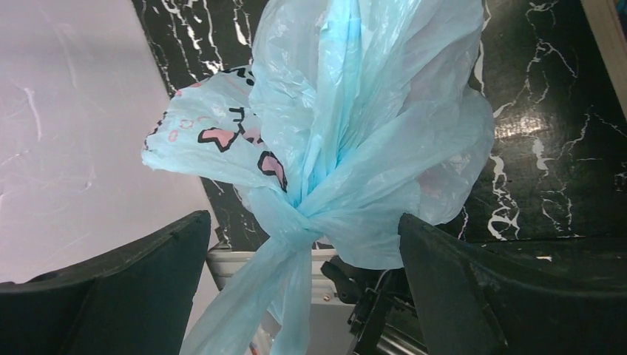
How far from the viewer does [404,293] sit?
29.3cm

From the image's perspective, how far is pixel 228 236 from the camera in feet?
1.627

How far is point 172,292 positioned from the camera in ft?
0.358

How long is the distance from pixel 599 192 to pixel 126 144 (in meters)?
0.532

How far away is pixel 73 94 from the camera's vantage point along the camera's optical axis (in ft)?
1.280

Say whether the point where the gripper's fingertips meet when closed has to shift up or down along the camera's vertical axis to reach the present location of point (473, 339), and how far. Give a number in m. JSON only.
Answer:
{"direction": "down", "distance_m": 0.024}

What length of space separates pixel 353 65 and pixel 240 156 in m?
0.076

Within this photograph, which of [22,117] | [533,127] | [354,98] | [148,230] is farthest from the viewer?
[148,230]

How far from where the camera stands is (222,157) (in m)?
0.177

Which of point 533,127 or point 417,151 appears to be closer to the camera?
point 417,151

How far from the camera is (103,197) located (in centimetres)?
40.5

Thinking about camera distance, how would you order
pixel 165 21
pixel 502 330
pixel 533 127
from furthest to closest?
pixel 165 21 > pixel 533 127 > pixel 502 330

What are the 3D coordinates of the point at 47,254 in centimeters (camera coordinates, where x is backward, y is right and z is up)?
(-34.5, -28.5, -8.0)

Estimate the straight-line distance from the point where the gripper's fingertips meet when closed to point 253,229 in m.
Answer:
0.331

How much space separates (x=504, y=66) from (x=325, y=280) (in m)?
0.324

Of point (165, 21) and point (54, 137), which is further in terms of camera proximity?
point (165, 21)

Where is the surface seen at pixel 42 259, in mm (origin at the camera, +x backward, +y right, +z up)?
(-340, -286, -85)

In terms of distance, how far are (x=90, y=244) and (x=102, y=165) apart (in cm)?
10.0

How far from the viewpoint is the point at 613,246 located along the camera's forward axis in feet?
0.918

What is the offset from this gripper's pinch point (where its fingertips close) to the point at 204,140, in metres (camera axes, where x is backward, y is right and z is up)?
(-0.036, -0.058, 0.041)

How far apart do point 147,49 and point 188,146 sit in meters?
0.333

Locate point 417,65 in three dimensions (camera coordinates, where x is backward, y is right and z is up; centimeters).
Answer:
(-15.3, 5.3, 5.5)

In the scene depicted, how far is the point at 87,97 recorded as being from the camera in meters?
0.403

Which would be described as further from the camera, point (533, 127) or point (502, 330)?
point (533, 127)

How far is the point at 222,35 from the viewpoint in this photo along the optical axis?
37.6 cm

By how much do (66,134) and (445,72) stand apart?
41.8 centimetres

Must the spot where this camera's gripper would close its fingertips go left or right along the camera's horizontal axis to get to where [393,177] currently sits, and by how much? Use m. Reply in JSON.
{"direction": "right", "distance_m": 0.043}
